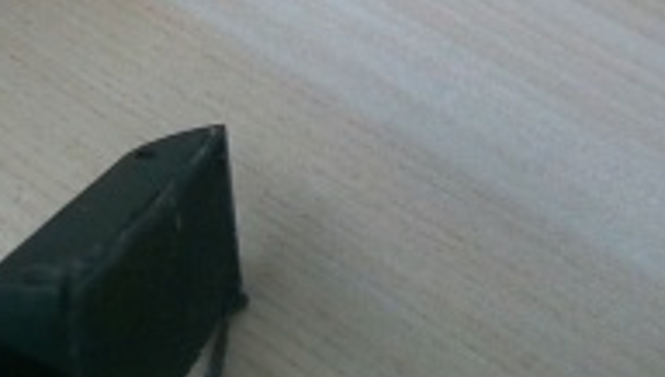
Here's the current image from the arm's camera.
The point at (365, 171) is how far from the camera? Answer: Around 11.3 cm.
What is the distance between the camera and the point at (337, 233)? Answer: Around 10.9 cm.
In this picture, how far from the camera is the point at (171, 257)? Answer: Around 7.7 cm.
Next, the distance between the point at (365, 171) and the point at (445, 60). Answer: Around 2.2 cm.
